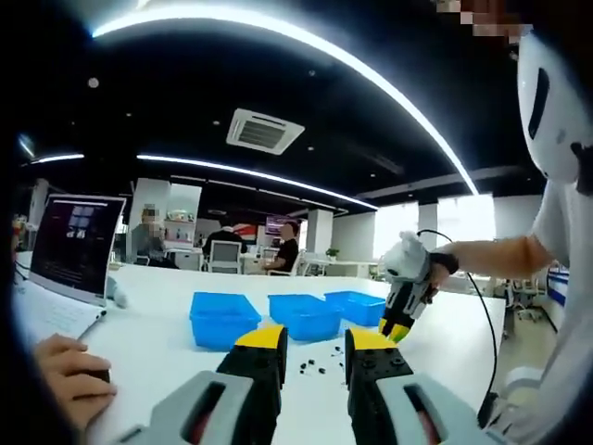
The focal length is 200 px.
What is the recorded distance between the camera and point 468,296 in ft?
2.36

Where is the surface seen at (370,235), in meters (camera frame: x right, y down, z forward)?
(1.541, -0.102, 4.906)

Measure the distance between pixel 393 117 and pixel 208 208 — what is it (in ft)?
15.30

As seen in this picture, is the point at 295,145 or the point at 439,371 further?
the point at 295,145

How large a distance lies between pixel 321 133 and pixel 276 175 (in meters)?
1.79

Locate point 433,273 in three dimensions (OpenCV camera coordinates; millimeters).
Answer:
(215, 58, 292)

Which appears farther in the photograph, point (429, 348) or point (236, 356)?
point (429, 348)

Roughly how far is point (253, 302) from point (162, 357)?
38.2 centimetres

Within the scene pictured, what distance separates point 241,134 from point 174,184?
2.18 m

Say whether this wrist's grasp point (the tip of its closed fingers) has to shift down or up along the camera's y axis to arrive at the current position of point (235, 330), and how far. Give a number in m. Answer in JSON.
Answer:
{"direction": "down", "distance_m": 0.095}

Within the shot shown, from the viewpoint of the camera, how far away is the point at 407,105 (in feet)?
5.04

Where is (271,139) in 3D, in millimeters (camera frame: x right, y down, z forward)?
(-557, -1448, 2522)

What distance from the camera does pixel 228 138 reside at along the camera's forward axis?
2419 mm

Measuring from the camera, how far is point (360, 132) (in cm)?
247.4

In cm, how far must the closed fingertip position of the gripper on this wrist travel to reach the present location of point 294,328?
24.5

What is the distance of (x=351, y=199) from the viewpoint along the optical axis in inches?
188.64

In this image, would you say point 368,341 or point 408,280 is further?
point 408,280

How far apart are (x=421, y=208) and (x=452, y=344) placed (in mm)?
4862

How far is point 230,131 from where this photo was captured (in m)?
2.23

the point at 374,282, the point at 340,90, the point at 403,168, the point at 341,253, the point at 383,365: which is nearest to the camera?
the point at 383,365

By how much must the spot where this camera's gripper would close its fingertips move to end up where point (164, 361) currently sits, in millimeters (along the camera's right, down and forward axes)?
(-194, 112, 44)

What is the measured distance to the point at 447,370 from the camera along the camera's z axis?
19.3 cm

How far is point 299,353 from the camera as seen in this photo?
281 millimetres

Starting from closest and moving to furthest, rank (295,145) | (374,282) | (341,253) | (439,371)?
(439,371), (374,282), (295,145), (341,253)

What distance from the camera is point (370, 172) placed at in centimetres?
372.1

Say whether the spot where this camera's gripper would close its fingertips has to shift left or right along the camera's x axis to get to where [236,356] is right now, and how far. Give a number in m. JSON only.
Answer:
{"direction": "left", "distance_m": 0.029}

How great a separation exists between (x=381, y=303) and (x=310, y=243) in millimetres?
4594
